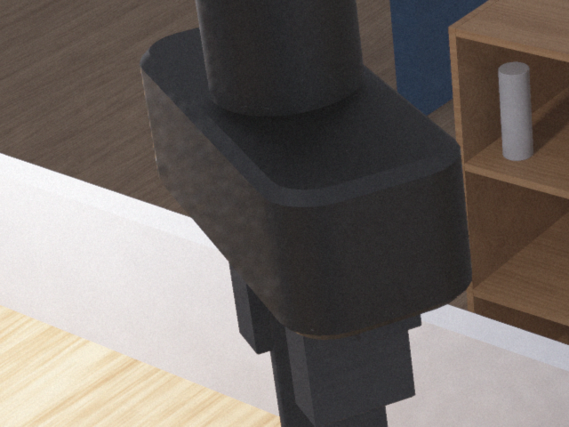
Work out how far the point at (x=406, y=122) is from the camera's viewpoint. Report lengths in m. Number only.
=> 0.61
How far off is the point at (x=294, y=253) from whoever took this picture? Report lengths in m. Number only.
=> 0.58
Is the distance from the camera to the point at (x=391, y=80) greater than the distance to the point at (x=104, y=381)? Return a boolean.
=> true
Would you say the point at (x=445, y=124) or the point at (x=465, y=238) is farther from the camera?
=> point at (x=445, y=124)
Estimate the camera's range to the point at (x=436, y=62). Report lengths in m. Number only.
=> 3.29
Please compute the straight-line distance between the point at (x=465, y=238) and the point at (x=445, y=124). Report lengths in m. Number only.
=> 2.69
